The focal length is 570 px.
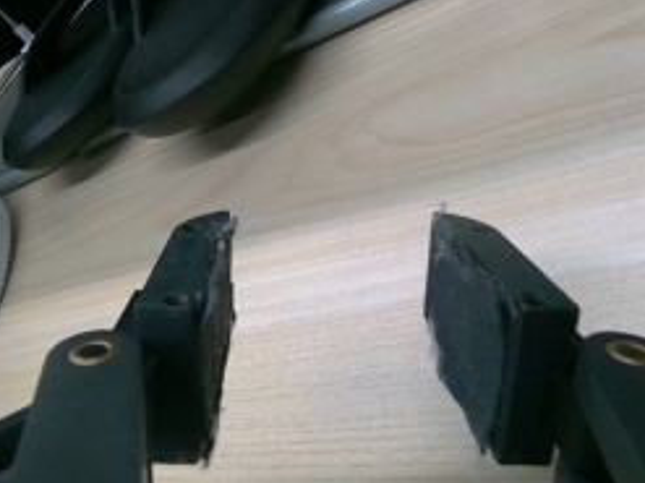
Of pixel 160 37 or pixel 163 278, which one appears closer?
pixel 163 278

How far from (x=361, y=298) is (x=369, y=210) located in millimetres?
29

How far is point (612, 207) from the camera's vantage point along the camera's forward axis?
123mm

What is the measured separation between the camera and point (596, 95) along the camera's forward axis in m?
0.142

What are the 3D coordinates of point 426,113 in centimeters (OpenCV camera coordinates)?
(3.1, -3.9, 17.2)

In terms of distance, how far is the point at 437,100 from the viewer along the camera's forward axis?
6.80 inches

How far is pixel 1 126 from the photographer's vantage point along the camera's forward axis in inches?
17.18

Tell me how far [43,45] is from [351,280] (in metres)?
0.292

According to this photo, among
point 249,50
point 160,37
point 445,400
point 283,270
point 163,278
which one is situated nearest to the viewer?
point 163,278

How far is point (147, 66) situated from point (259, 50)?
0.164 feet

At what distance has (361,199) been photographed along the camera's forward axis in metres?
0.166

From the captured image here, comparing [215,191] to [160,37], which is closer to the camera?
[215,191]

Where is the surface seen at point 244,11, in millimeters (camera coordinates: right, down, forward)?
(-28, -82, 198)

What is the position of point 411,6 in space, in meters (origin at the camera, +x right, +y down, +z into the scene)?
(0.033, -0.088, 0.210)

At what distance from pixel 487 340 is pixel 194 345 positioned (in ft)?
0.128

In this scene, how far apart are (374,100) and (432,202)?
2.14 inches

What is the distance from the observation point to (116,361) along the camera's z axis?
0.219ft

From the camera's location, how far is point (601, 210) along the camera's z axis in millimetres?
124

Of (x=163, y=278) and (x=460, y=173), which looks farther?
(x=460, y=173)

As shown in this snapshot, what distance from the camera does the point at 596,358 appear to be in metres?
0.068

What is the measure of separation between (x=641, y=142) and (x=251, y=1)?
0.136 meters

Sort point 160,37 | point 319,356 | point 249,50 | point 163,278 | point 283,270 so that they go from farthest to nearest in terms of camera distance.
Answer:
point 160,37
point 249,50
point 283,270
point 319,356
point 163,278

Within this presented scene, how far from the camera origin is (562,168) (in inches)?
5.33
